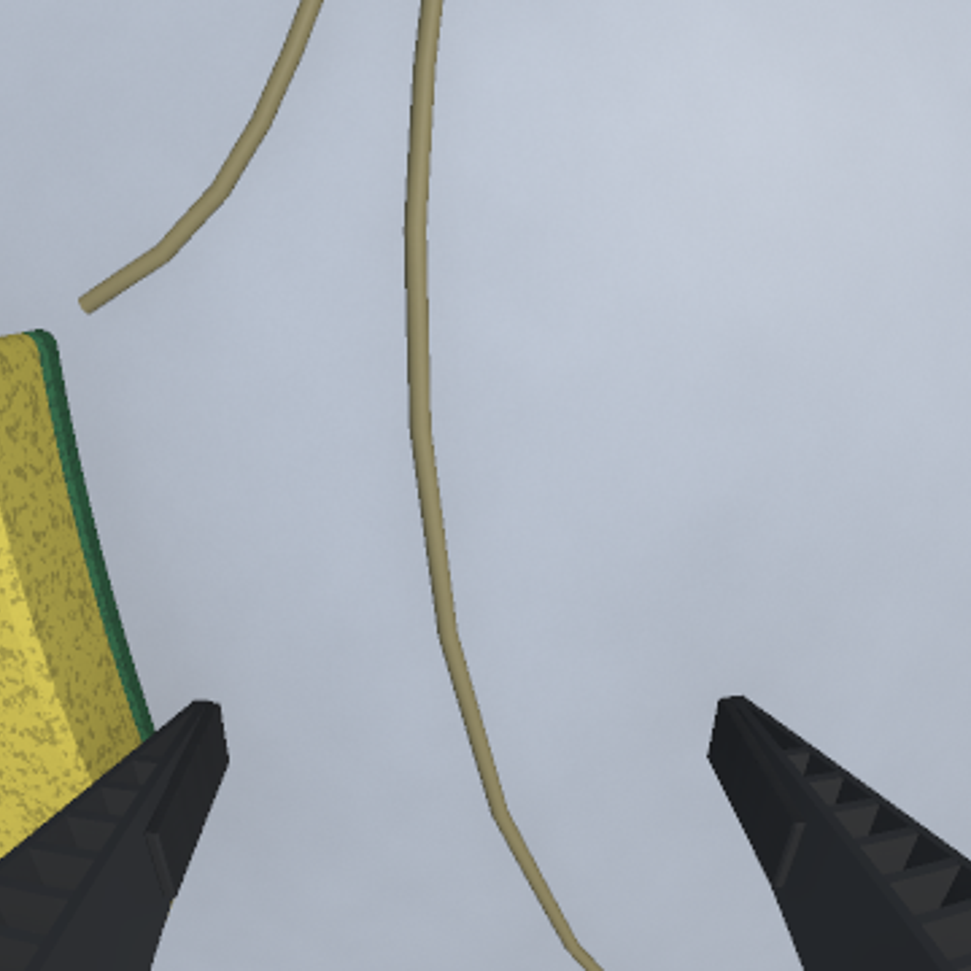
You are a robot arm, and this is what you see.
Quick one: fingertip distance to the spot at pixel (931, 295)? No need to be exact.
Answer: About 5 in.
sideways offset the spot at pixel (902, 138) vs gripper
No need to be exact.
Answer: Right: 3 in.
